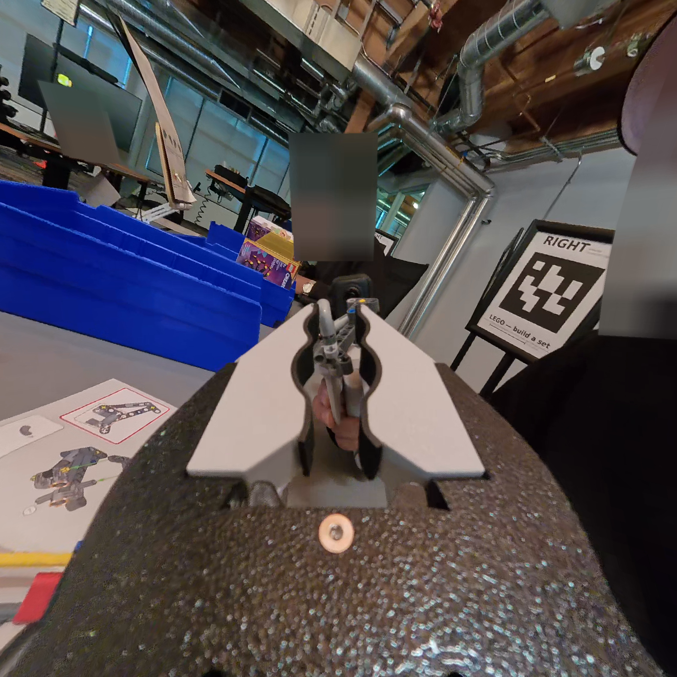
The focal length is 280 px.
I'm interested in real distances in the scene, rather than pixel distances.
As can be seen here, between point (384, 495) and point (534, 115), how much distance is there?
13.488 feet

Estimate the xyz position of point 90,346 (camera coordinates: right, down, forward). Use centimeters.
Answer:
(-25.0, 0.8, 28.7)

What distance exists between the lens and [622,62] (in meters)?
2.018

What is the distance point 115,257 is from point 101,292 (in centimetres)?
4.1

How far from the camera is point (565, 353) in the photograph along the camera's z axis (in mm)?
358

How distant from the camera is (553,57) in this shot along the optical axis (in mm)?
2473

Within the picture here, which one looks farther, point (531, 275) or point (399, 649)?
point (531, 275)

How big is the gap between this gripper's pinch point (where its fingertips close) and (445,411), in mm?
87

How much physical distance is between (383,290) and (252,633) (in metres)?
1.334

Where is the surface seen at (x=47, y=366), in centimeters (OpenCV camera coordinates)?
(-24.5, 2.3, 24.0)

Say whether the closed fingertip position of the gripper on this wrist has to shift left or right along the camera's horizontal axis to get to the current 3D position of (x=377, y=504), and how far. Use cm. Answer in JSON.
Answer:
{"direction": "right", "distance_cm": 3.7}

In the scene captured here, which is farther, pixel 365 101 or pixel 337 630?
pixel 365 101

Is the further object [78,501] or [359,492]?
[359,492]

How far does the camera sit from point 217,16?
3.941 metres

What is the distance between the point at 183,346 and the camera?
322mm

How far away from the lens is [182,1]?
3810 millimetres

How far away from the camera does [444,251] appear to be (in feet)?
12.847

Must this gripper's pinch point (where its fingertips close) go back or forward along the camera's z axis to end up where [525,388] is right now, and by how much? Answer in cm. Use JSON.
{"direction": "forward", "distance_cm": 23.4}

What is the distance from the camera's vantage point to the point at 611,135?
2387mm

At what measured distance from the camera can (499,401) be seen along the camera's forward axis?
42.3cm

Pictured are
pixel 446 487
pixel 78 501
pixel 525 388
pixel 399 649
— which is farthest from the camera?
pixel 525 388

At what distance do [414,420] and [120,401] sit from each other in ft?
0.866

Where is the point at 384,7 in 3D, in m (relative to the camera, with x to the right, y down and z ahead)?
(0.475, -3.443, 2.955)

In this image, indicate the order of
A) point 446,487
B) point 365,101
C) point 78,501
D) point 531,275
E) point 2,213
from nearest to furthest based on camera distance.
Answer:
1. point 446,487
2. point 78,501
3. point 2,213
4. point 531,275
5. point 365,101

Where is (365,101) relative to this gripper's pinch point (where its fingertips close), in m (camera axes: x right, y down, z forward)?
(0.326, -2.847, 3.280)

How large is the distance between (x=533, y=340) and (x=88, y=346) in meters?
0.783

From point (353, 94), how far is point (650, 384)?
15.300ft
